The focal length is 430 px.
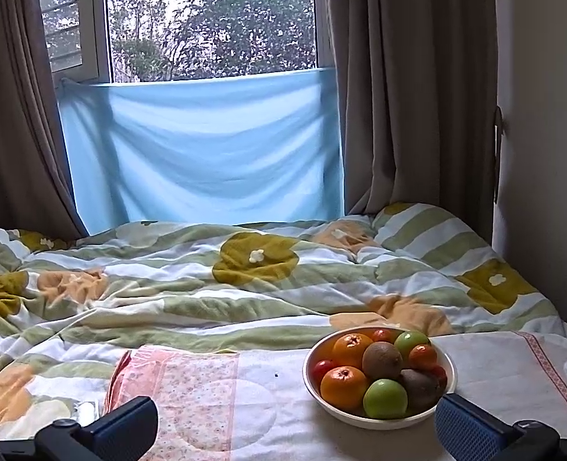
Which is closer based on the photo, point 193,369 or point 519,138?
point 193,369

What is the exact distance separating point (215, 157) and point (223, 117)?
172mm

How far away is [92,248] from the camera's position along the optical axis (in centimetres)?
153.5

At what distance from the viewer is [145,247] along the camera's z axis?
1.472m

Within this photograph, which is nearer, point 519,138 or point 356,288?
point 356,288

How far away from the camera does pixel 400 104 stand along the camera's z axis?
4.702 feet

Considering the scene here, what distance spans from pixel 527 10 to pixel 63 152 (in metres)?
1.862

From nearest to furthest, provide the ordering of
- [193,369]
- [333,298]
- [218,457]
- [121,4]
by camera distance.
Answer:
[218,457] < [193,369] < [333,298] < [121,4]

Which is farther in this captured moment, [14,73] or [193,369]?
[14,73]

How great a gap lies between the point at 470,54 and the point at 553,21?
15.85 inches

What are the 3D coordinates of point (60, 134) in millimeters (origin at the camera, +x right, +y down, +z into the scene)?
(-918, -430, 1612)

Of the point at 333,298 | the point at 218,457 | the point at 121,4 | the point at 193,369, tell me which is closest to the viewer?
the point at 218,457

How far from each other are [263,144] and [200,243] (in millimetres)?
569

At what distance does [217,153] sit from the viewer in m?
1.780

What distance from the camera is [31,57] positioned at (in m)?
1.423

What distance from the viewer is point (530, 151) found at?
4.454 ft

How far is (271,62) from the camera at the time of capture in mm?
1700

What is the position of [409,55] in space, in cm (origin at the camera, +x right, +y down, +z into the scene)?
(43.1, -62.8, 139.7)

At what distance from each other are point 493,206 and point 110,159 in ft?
5.278

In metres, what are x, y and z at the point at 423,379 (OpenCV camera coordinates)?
(0.172, 0.178, 0.490)

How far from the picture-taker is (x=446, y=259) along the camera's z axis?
4.229 ft

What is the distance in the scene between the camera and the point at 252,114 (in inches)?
68.36

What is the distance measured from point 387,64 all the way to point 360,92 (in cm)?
14.4
